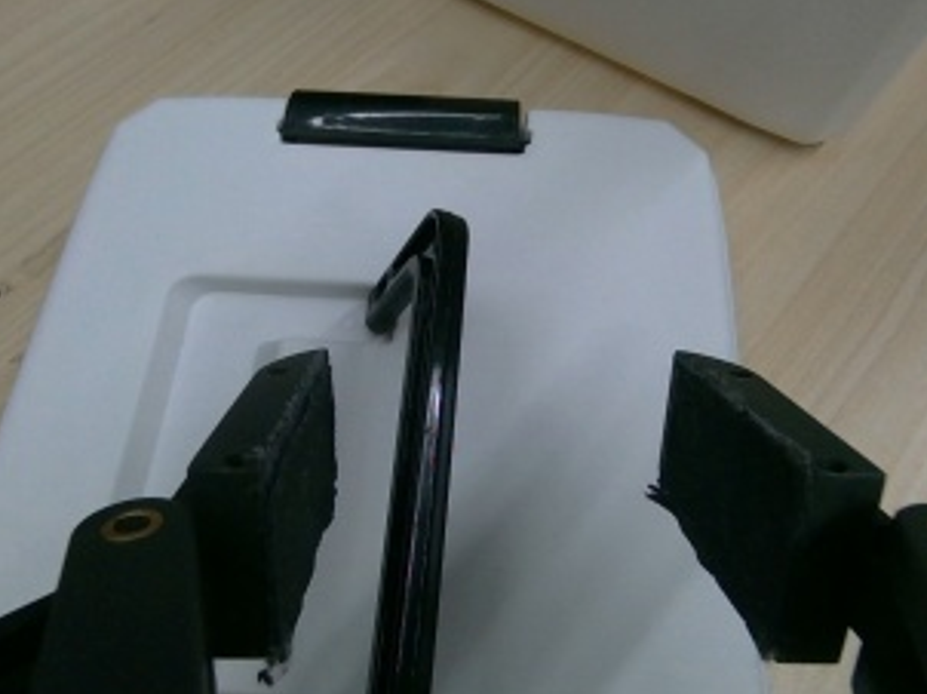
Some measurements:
Query: Starting your eye at the black latch in the image and moving it to the lid, does your gaze move right or left?
a. left b. right
Result: a
Query: To push the lid away from the black latch, should I put my hand on the right or left side of the lid, as seen from the camera?
a. right b. left
Result: a
